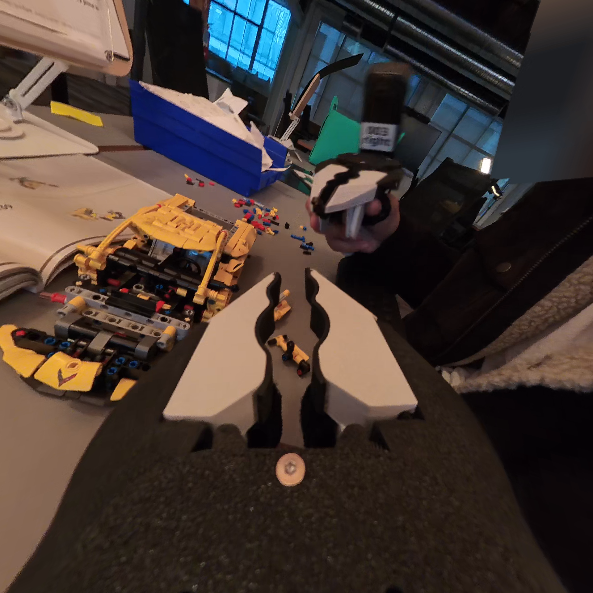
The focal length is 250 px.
Input: Find the depth of the bench at (48, 449).
1: 6 centimetres
2: 9 centimetres
3: 13 centimetres
4: 4 centimetres
Output: 3
Input: Depth of the surface at (178, 361) from the viewer?
1: 8 centimetres
2: 13 centimetres
Output: 1
Input: Estimate depth: the open instruction book at (48, 205).
1: 25 centimetres
2: 14 centimetres
3: 7 centimetres
4: 4 centimetres
Output: 1
Input: How far apart are the bench at (48, 449) and the open instruction book at (48, 205) in real space, point to point?
1: 24 centimetres
2: 40 centimetres
Output: 1
Input: At what distance from the camera does the surface at (542, 385) appear?
1: 31 centimetres
2: 20 centimetres
3: 8 centimetres
4: 12 centimetres
Output: 2
Input: how far away is the surface at (130, 62) from the camera in this shot
1: 39 centimetres
2: 78 centimetres
3: 20 centimetres
4: 155 centimetres
Output: 1
Input: Can you see whether the surface at (396, 589) or the surface at (380, 26) is farther from the camera?
1: the surface at (396, 589)
2: the surface at (380, 26)
Output: 2
